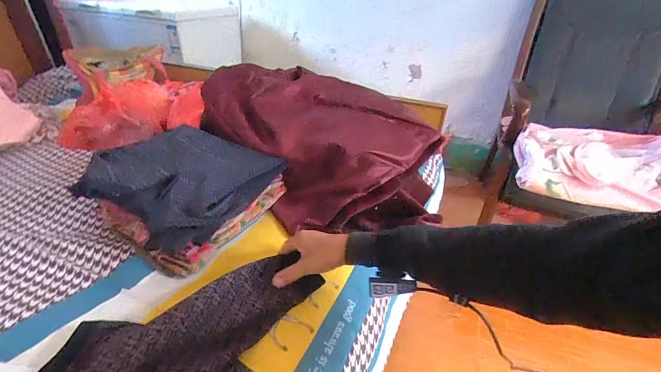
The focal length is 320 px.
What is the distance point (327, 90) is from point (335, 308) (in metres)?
0.525

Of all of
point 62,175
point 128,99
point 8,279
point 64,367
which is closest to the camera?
point 64,367

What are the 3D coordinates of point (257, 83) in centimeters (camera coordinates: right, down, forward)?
(-17.8, -24.9, 78.4)

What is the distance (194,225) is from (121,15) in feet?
4.734

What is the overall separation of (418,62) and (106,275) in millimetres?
1651

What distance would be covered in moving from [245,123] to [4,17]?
1312 millimetres

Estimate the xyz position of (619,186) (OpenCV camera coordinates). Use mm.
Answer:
(881, 1, 997)

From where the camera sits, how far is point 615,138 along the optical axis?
1.154m

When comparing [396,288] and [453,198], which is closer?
[396,288]

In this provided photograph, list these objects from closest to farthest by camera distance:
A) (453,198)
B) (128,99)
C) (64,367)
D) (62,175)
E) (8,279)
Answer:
1. (64,367)
2. (8,279)
3. (62,175)
4. (128,99)
5. (453,198)

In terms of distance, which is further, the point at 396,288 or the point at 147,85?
the point at 147,85

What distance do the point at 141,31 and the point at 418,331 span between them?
1760 millimetres

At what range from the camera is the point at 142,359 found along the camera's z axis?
0.376 meters

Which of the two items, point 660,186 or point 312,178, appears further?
point 660,186

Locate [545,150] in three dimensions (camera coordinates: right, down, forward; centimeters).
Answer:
(73.3, -12.0, 111.4)

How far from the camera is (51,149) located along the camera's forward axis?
0.888m

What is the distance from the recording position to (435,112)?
0.930 metres

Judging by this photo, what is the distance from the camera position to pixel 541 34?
4.680 ft

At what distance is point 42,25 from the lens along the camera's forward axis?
55.19 inches

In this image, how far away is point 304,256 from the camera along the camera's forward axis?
50.8cm

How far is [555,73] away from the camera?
1.478 meters

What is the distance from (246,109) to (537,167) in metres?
0.938

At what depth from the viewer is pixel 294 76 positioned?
0.867m
